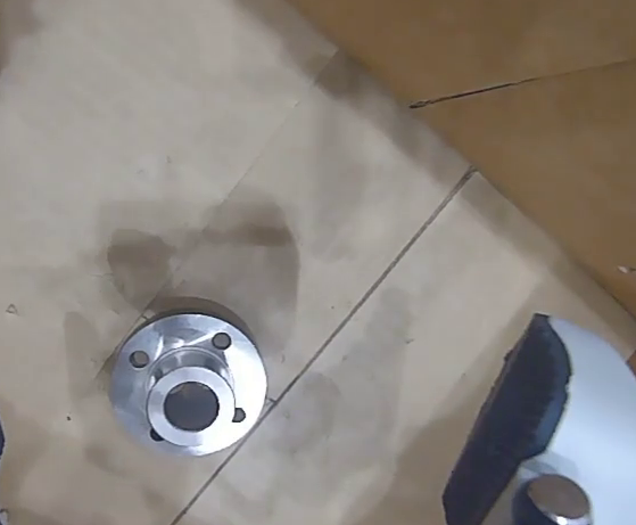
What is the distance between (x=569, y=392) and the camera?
3.53 inches

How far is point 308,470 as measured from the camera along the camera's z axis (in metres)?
0.211

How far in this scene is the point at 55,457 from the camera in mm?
185

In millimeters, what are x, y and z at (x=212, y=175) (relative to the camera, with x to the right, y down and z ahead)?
(-37, -29, 183)

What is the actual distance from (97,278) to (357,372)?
102 millimetres

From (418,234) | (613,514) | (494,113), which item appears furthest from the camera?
(418,234)

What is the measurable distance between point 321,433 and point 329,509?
3.6cm

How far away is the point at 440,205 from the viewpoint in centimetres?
20.5

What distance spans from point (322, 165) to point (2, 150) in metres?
0.104

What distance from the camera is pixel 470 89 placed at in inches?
5.82

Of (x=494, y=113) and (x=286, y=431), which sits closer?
(x=494, y=113)

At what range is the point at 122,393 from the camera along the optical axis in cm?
17.9

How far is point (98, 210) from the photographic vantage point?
175mm

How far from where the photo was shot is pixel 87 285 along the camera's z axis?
17.8cm

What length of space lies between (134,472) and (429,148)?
16.0 centimetres

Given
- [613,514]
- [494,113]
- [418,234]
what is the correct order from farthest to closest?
[418,234]
[494,113]
[613,514]

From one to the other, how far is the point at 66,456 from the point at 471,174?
0.590ft

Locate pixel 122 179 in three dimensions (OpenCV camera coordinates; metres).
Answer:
(-0.065, -0.028, 0.176)

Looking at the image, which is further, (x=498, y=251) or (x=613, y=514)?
(x=498, y=251)

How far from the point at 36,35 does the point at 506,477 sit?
0.173 meters

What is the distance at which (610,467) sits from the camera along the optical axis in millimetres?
84

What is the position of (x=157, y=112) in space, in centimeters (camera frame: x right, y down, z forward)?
(-5.3, -4.9, 17.6)
